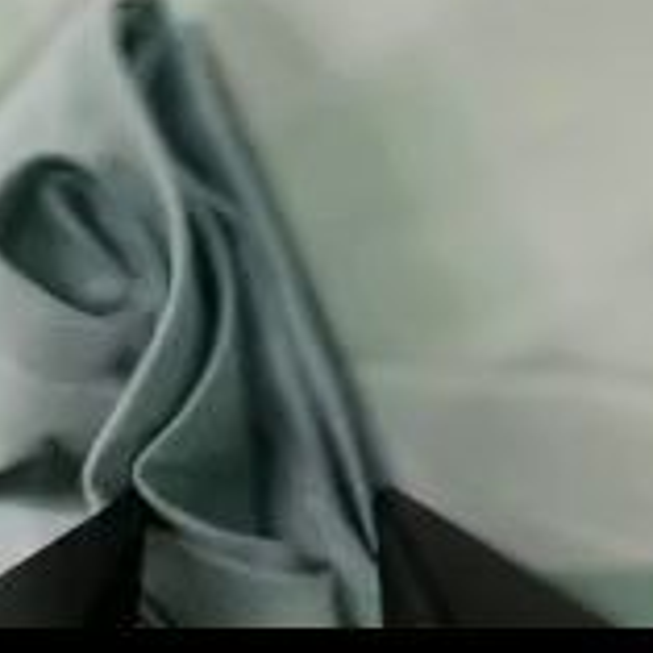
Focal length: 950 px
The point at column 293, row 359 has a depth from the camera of 18.1 centimeters.
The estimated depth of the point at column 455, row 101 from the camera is 14.6 centimeters.
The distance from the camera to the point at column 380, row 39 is 15.0 centimeters.
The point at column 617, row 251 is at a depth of 13.9 centimeters.
